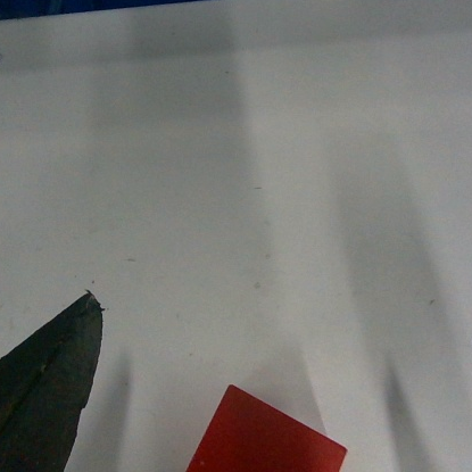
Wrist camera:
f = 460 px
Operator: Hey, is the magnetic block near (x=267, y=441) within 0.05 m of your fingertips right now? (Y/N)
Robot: Y
